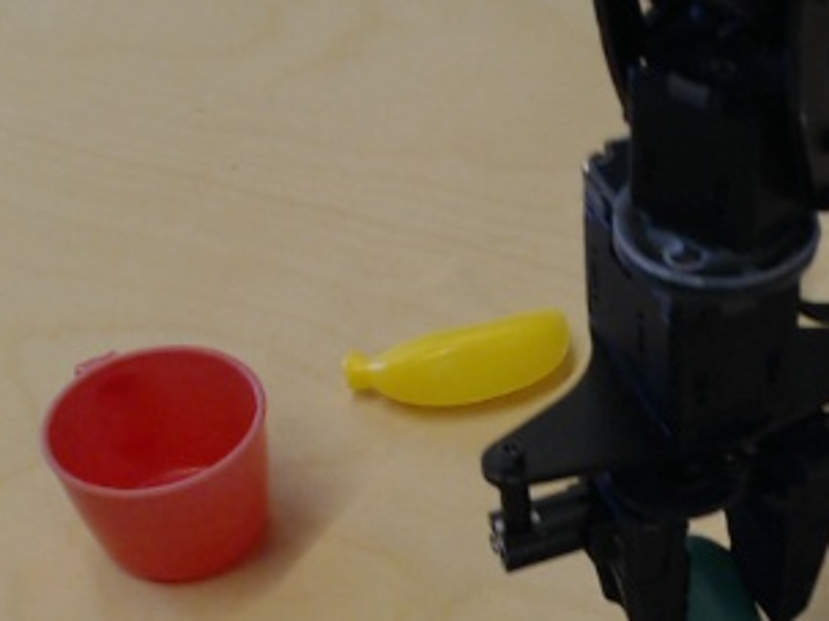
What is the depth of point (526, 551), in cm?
35.1
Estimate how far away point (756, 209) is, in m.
0.30
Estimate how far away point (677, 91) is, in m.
0.29
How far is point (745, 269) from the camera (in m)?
0.31
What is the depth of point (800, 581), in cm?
38.6
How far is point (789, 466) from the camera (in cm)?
36.3
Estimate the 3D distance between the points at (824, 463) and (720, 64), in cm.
9.9
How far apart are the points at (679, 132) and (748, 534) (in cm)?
12.2
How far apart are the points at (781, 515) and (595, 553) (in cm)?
4.4
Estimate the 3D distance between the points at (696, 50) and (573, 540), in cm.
10.7
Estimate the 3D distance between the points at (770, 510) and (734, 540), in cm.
2.3
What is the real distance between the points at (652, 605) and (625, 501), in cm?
2.9
